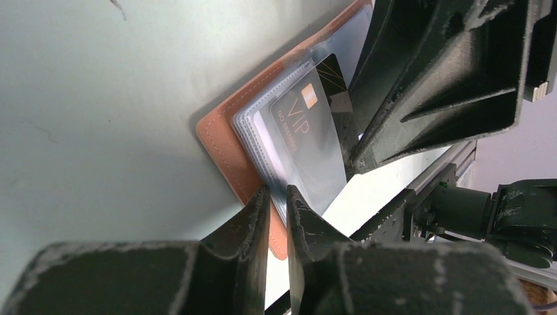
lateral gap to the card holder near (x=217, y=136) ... Left by 3 cm.
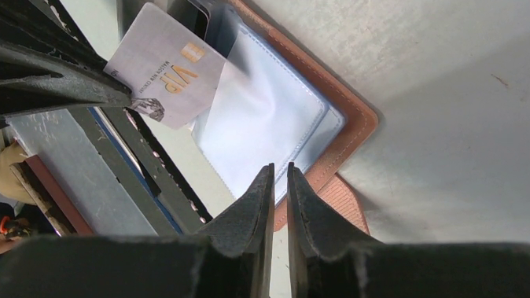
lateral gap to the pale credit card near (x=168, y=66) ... Left by 6 cm.
